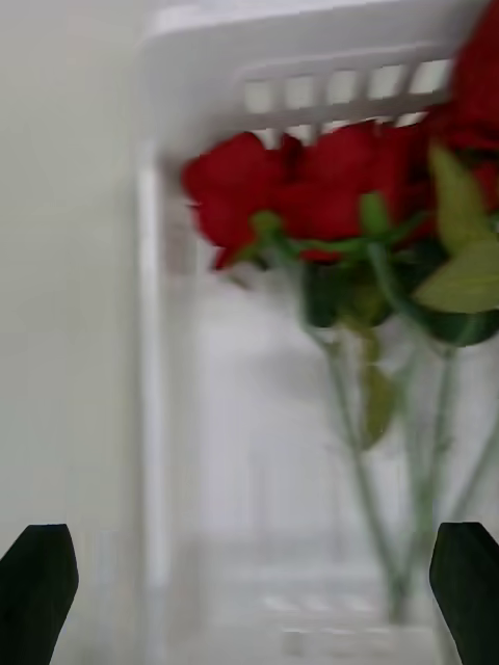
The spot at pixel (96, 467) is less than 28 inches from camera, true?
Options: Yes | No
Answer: Yes
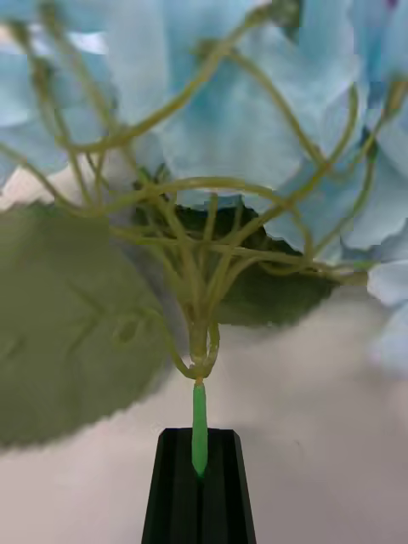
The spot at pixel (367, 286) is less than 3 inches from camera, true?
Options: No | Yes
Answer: No
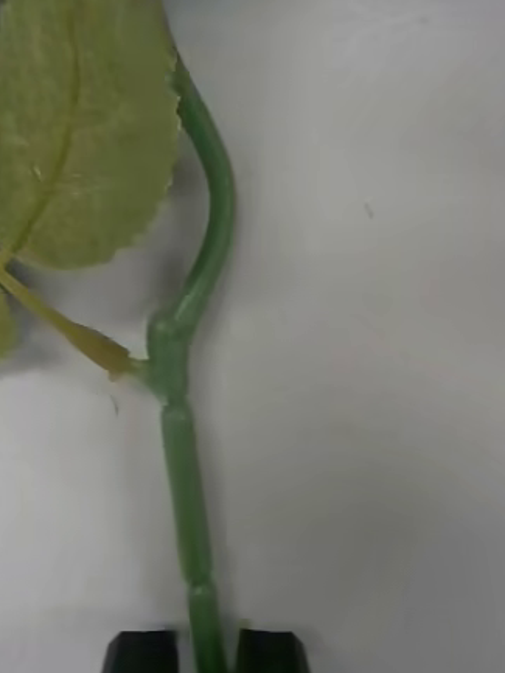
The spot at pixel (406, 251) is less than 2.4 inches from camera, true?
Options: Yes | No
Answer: No
